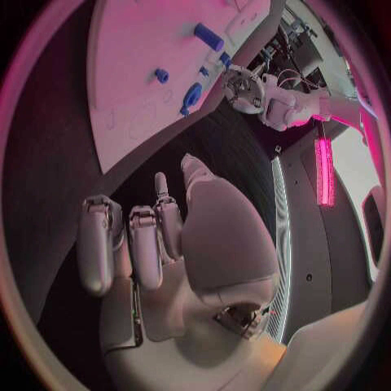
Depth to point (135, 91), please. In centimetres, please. Maybe 10.3 centimetres.
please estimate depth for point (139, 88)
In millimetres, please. It's roughly 105 millimetres from the lens.
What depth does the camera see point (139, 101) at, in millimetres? I'd say 123 millimetres.
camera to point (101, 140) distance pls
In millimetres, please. Roughly 105 millimetres.
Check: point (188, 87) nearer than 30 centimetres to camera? yes
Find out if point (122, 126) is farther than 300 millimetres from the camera no
